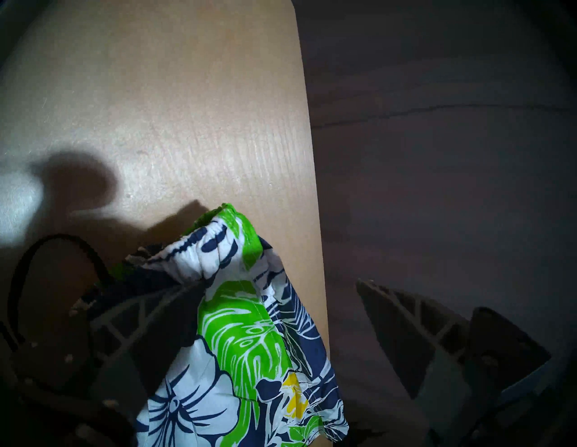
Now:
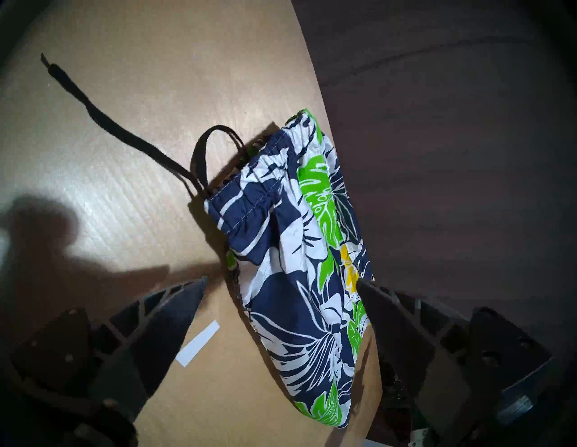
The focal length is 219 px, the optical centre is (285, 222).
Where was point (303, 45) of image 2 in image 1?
[302, 81]
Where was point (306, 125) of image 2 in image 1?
[211, 248]
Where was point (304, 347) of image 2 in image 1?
out of view
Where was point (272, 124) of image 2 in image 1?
[194, 203]
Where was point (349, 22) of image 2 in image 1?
[390, 61]
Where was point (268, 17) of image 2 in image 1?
[241, 33]
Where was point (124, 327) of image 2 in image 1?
on the gripper
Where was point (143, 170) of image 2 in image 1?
out of view
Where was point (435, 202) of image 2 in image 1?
[447, 286]
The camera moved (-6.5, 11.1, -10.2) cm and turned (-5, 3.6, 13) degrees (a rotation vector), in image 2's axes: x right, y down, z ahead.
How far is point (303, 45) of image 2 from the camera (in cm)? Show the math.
Match in image 1: (302, 81)
Lens distortion: too large to triangulate
Depth ≈ 32.9 cm
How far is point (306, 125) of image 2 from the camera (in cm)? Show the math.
Match in image 1: (211, 248)
Lens distortion: small
Without the rotation = (211, 248) rotated by (5, -3.6, -13) degrees = (202, 247)
Parallax in y = 247 − 125 = 122 px
Pixels from centre = 247 − 222 = 25 px
Depth = (focal length × move down − pixels from centre × move ahead) ÷ parallax = (219 × 11.1 − 25 × (-10.2)) ÷ 122 = (2430.9 − (-255)) ÷ 122 = 2685.9 ÷ 122 = 22.0 cm
